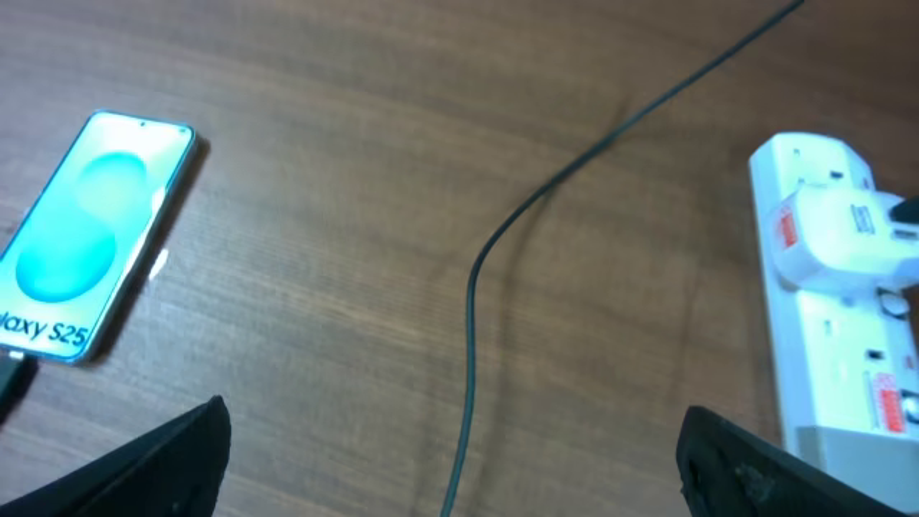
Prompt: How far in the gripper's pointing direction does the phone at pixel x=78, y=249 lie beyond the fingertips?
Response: About 15.1 centimetres.

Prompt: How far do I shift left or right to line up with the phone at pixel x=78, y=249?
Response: Left 20.1 centimetres.

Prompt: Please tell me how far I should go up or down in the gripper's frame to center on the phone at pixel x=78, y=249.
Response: Down 2.7 centimetres.

